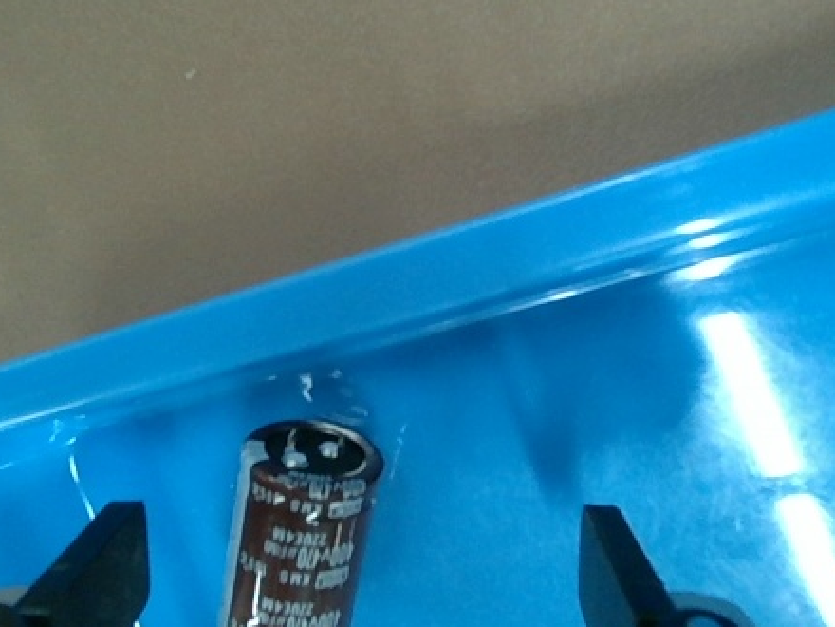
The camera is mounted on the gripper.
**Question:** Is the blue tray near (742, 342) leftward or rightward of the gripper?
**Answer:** Going by the photo, right.

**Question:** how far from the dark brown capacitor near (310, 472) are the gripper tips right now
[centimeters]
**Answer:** The fingertips are 3.0 cm from the dark brown capacitor near (310, 472).

